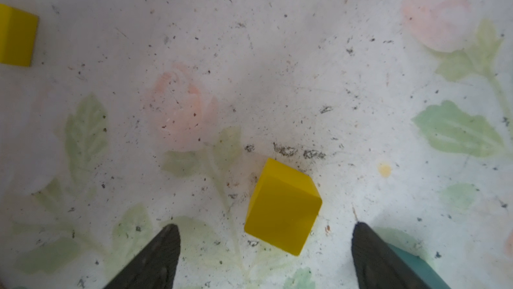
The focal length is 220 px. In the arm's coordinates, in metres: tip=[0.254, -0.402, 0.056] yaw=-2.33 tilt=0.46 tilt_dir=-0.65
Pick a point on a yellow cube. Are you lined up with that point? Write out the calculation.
Yellow cube: at (281, 209)
Going straight down, the gripper lands at: (266, 226)
Gap right in the picture ≈ 0.008 m
Gap up in the picture ≈ 0.008 m
Picture right, in the arm's axes = (cos(yaw), sin(yaw)) = (cos(-2.33), sin(-2.33)) = (-0.688, -0.725)
Picture up, in the arm's axes = (-sin(yaw), cos(yaw)) = (0.725, -0.688)
Move = gap right * picture right + gap up * picture up = 0.008 * (-0.688, -0.725) + 0.008 * (0.725, -0.688) = (0.000, -0.011) m
New position = tip + move = (0.254, -0.402) + (0.000, -0.011) = (0.254, -0.413) m
Distance to move = sqrt(0.000^2 + (-0.011)^2) = 0.011 m
Lined up (within 0.02 m)? 0.011 < 0.02, so yes
